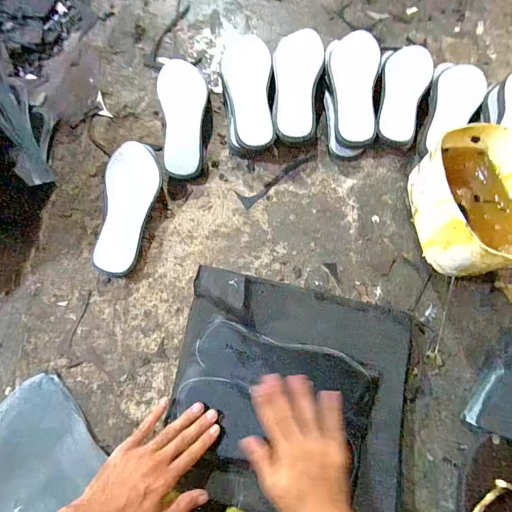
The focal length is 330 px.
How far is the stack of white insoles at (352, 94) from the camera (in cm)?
61.3
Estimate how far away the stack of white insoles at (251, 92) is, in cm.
60.9
